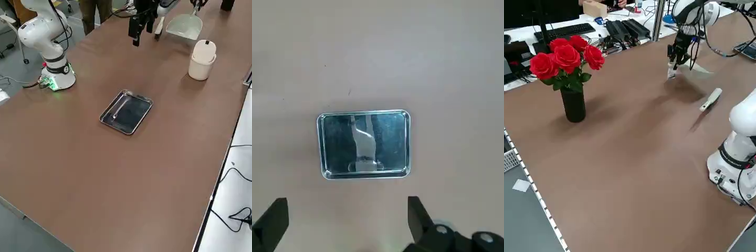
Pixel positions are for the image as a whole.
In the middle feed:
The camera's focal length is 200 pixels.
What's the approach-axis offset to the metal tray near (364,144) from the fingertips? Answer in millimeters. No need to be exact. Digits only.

444

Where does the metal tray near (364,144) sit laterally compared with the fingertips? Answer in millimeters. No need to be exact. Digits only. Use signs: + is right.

+18

